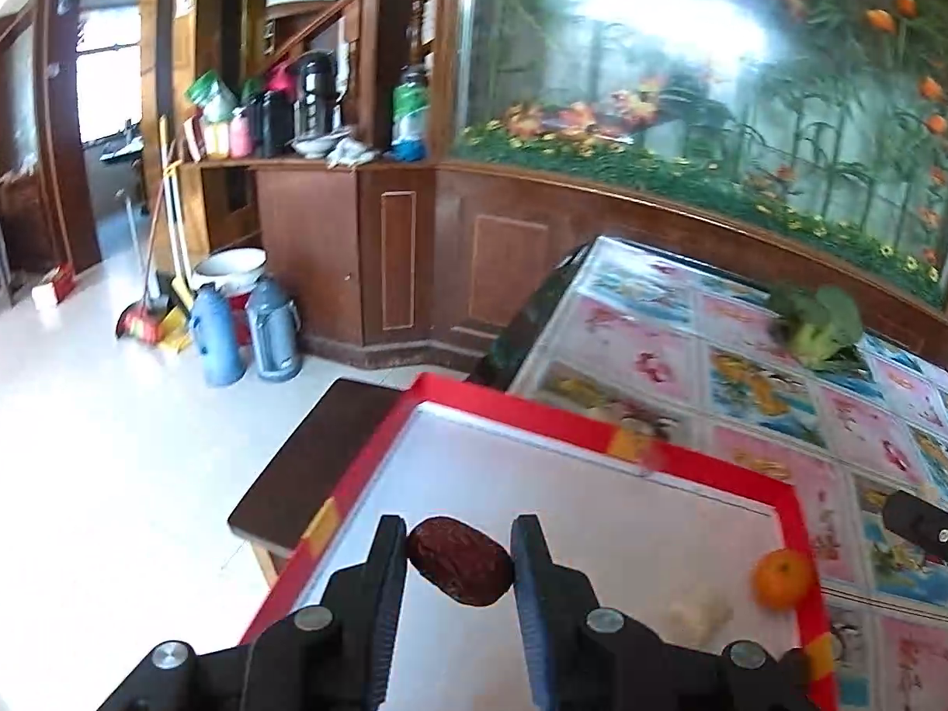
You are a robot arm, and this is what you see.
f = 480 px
Operator: Pretend the robot grabs the red-rimmed white tray at (624, 497) and brings it to the dried red date. Does the gripper carry it left or right in the frame?
Robot: left
Operator: The dried red date is fixed in place. Closer to the camera or farther from it: which way does the red-rimmed white tray at (624, 497) have to go to reach it?
Robot: closer
Operator: Is the dried red date too broad to fit between fingers with a 7 mm opening? True or false?
Robot: true
